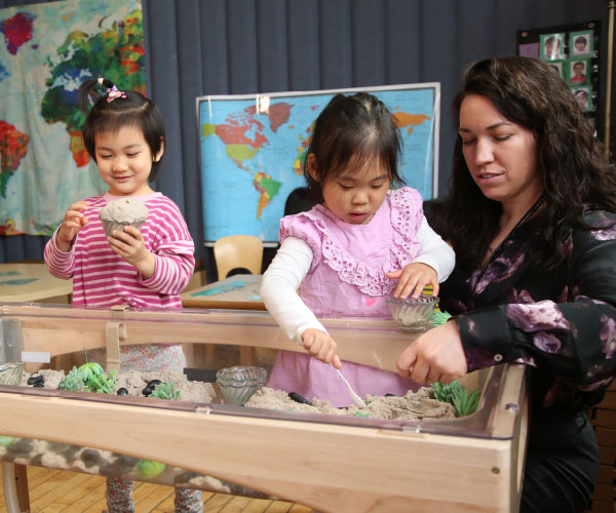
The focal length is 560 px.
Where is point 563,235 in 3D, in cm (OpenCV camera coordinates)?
(48, -4, 104)

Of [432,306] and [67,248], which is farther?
[67,248]

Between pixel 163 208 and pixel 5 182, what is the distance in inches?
143

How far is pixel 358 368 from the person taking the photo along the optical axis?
1.01 m

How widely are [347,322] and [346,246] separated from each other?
10.1 inches

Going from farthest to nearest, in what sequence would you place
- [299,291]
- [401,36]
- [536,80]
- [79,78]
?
[79,78] > [401,36] > [299,291] > [536,80]

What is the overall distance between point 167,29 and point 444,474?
4.09 m

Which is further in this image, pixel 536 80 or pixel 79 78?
pixel 79 78

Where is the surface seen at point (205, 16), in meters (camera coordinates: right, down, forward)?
(-0.73, -1.70, 3.96)

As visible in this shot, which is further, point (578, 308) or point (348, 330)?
point (348, 330)

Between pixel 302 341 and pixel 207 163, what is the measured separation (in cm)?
322

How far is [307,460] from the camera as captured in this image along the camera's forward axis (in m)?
0.64

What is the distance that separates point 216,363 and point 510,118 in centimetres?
74

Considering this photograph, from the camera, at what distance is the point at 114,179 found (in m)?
1.54

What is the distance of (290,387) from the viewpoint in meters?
1.02

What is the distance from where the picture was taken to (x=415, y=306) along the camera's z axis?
3.50 feet

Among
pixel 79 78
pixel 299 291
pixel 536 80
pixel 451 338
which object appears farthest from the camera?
pixel 79 78

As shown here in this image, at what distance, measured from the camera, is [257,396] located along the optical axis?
3.24 ft

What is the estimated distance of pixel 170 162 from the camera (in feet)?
13.5

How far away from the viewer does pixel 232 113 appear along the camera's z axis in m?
3.95

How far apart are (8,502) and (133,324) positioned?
54 cm

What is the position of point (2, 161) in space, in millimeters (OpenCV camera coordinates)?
(-2485, -773, 4535)

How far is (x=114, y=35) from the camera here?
4.12 metres
